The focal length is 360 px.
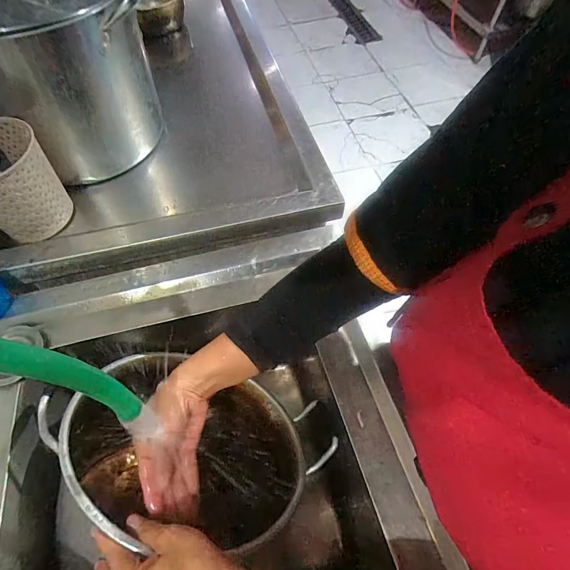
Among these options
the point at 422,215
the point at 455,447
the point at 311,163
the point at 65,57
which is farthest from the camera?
the point at 311,163

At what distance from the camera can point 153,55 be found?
0.98m

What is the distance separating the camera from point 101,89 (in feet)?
1.67

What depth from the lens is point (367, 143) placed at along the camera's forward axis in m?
2.10

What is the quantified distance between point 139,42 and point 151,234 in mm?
316

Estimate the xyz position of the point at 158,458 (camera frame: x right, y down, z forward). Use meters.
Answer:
(-0.130, 0.177, 0.357)

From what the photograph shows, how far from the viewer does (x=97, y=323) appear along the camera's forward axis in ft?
1.64

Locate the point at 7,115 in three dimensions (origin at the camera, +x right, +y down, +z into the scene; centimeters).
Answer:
(-41.1, -25.1, 48.5)

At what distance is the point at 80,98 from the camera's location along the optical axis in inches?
19.57

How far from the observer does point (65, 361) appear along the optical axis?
219mm

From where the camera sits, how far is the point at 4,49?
1.374 ft

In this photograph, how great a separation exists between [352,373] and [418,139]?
2109 mm

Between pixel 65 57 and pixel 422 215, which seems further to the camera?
pixel 65 57

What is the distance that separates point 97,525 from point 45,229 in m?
0.42

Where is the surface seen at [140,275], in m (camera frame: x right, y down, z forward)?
(-0.222, -0.015, 0.523)

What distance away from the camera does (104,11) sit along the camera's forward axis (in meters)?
0.43

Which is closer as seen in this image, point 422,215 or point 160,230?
point 422,215

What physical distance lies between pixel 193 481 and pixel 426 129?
7.807ft

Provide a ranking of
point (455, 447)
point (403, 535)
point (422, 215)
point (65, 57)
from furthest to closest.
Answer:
point (65, 57) → point (403, 535) → point (422, 215) → point (455, 447)

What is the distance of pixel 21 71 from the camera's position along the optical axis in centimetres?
44.5

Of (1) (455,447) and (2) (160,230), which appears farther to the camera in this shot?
(2) (160,230)

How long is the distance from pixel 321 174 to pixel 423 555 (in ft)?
1.70

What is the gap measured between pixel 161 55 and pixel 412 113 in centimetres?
177.7
